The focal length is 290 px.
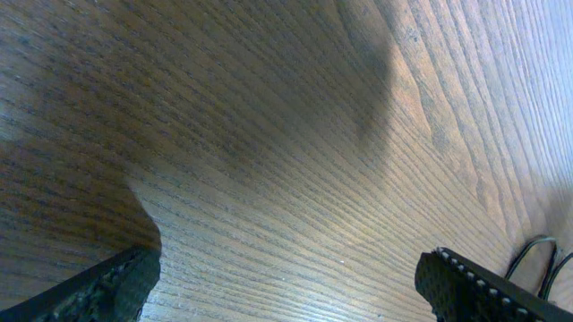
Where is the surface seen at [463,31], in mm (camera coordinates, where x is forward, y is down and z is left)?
(157, -71, -95)

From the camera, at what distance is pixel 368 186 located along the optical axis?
0.149 metres

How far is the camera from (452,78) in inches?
6.39

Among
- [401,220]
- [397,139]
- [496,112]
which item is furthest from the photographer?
[496,112]

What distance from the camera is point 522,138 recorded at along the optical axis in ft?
0.773

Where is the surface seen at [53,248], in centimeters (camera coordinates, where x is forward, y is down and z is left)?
(8.2, 2.5, 6.8)

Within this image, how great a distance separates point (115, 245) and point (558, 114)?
1.168 feet

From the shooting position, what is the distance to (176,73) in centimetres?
8.7

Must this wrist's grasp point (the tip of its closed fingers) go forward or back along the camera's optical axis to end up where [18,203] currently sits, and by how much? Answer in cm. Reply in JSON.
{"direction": "back", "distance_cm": 2.0}

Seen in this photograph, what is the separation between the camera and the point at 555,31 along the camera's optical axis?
0.216 metres

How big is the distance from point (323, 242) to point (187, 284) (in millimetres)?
65

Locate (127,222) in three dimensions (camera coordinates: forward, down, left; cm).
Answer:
(9.1, 1.9, 5.1)

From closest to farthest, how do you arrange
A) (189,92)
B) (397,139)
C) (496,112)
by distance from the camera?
(189,92), (397,139), (496,112)

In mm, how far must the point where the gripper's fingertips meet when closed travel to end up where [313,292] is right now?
64

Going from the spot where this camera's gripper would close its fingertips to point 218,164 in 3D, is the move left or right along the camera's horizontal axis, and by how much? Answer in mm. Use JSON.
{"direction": "left", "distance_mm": 24}

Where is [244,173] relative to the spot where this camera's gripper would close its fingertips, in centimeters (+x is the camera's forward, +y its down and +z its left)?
(1.4, -2.9, 1.5)

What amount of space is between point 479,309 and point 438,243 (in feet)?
0.480

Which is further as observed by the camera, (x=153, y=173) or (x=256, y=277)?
(x=256, y=277)

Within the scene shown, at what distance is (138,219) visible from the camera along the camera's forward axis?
0.305 ft

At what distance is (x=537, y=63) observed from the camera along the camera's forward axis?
21.4 centimetres

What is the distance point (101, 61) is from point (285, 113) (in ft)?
0.197

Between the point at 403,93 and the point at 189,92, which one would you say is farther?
the point at 403,93

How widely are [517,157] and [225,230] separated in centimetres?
25.5

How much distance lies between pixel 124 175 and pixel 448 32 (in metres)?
0.163

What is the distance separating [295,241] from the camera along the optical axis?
132 millimetres

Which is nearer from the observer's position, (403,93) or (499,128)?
(403,93)

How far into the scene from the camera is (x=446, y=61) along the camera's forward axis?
0.155 meters
